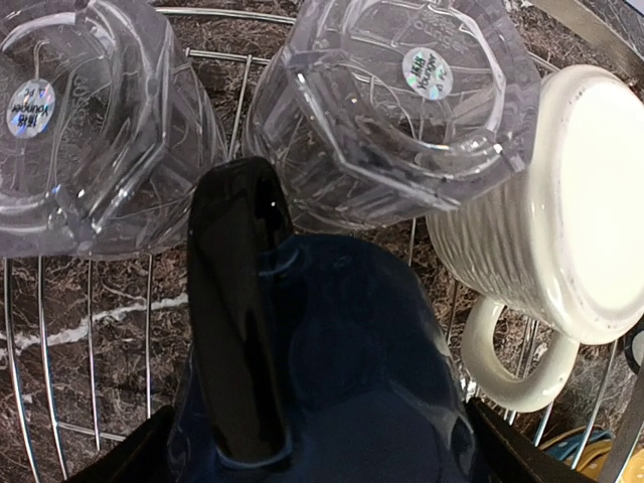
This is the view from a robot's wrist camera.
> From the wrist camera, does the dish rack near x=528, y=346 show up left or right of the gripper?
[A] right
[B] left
A
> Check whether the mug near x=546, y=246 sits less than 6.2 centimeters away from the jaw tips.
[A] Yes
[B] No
B
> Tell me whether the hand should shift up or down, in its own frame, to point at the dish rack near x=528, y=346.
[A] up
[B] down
B
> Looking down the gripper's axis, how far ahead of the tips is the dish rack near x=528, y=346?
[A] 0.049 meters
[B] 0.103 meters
B
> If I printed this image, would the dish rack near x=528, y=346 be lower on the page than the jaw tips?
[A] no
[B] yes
A
